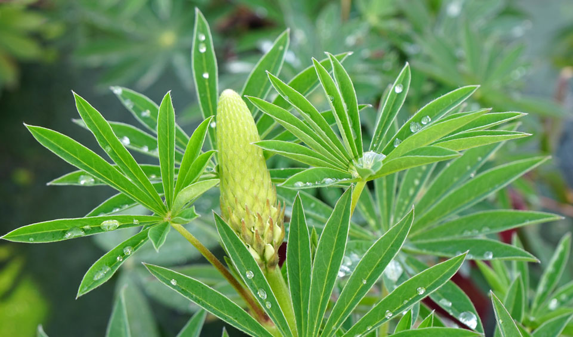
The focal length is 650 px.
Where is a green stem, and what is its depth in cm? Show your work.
Pixel: (224, 272)
Opposite edges: (177, 223), (268, 320)
Span in the image = √((268 − 177)² + (320 − 223)²) = 133 px
Physical span ≈ 4.9 cm
Depth = focal length × physical span / span in the image = 650 × 4.9 / 133 = 23.9 cm
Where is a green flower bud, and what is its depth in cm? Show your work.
Pixel: (246, 181)
Opposite edges: (225, 90), (268, 266)
Span in the image = √((268 − 225)² + (266 − 90)²) = 181 px
Physical span ≈ 6.4 cm
Depth = focal length × physical span / span in the image = 650 × 6.4 / 181 = 23.0 cm
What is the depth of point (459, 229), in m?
0.286
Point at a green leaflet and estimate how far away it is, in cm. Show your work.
Pixel: (484, 223)
Opposite edges: (410, 237), (560, 216)
Span in the image = √((560 − 410)² + (237 − 216)²) = 151 px
Physical span ≈ 6.5 cm
Depth = focal length × physical span / span in the image = 650 × 6.5 / 151 = 28.0 cm
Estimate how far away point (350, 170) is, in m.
0.230
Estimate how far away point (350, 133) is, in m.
0.234
